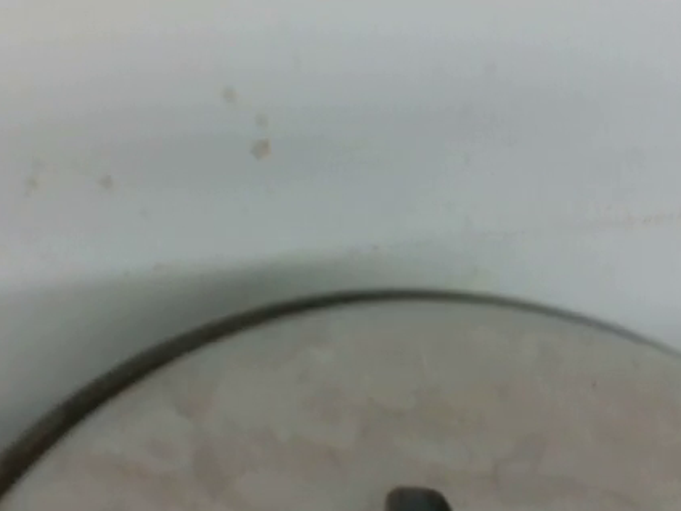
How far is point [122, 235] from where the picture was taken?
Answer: Looks like 0.279 meters.
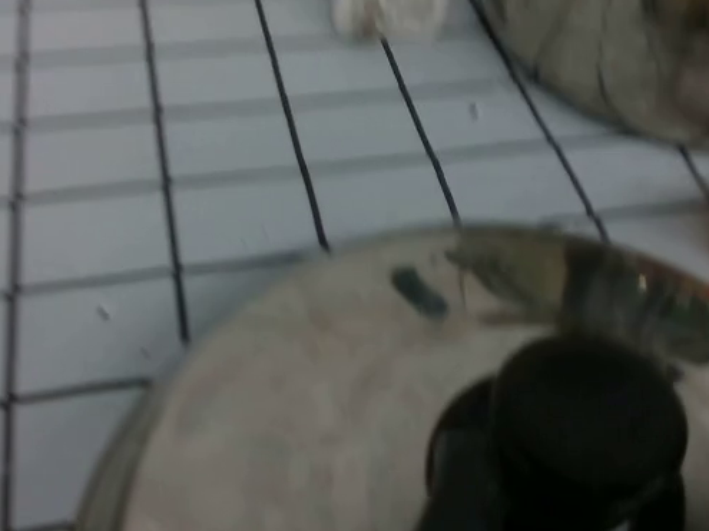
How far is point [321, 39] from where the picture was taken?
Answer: Looks like 0.369 meters.
